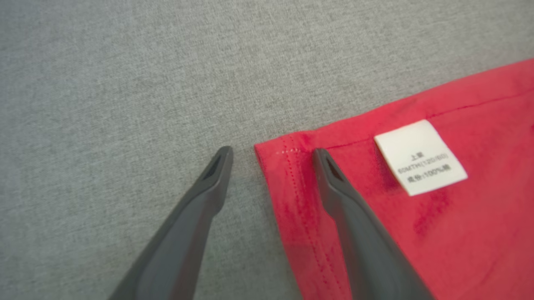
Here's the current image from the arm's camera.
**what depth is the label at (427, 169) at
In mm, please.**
Roughly 89 mm

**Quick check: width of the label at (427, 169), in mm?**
Roughly 28 mm

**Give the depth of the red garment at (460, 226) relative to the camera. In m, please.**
Roughly 0.098 m

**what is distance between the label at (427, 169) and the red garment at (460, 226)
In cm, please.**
Roughly 4.2 cm

